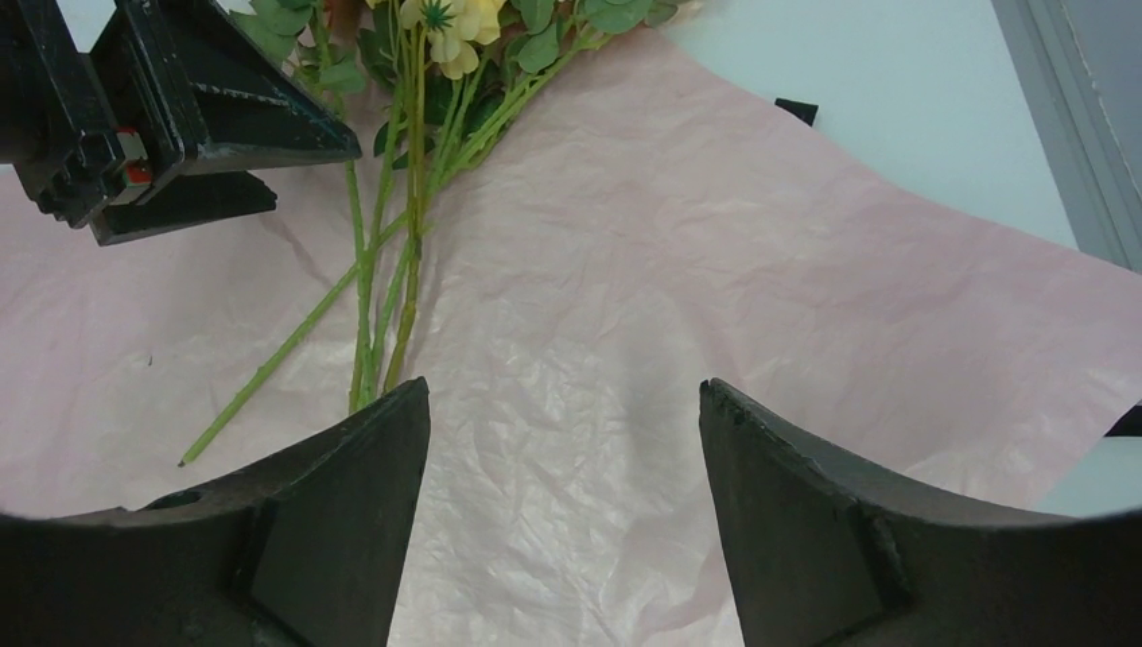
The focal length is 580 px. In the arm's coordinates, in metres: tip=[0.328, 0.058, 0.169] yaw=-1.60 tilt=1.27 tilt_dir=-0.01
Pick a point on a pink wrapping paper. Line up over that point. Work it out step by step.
Pink wrapping paper: pixel (672, 248)
Going straight down, the gripper lands at: (586, 472)
Offset right in the image ≈ 0.050 m
Offset up in the image ≈ 0.122 m
Image right, in the arm's axes = (cos(yaw), sin(yaw)) = (cos(-1.60), sin(-1.60)) = (-0.029, -1.000)
Image up, in the arm's axes = (-sin(yaw), cos(yaw)) = (1.000, -0.029)
Move = offset right * image right + offset up * image up = 0.050 * (-0.029, -1.000) + 0.122 * (1.000, -0.029) = (0.121, -0.054) m
Target = tip + move = (0.328, 0.058) + (0.121, -0.054) = (0.449, 0.004) m
Distance to move = sqrt(0.121^2 + (-0.054)^2) = 0.133 m
Lined up before the move (within 0.02 m)? 0.133 >= 0.02, so no
